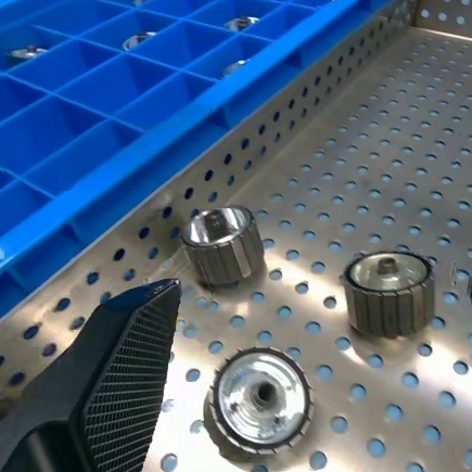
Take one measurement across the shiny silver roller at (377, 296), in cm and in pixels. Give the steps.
Physical size: about 3.7 cm
Edge pixels: (347, 302), (433, 286)
Apparent size = sqrt((433 - 347)^2 + (302 - 286)^2) = 87 px
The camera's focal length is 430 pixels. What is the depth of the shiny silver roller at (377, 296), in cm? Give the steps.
Depth = focal length * physical size / apparent size = 430 * 3.7 / 87 = 18.3 cm
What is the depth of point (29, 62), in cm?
29.7
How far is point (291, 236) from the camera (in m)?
0.248
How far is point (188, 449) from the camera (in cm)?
17.3
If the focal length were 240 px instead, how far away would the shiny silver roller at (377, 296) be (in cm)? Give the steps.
Depth = focal length * physical size / apparent size = 240 * 3.7 / 87 = 10.2 cm
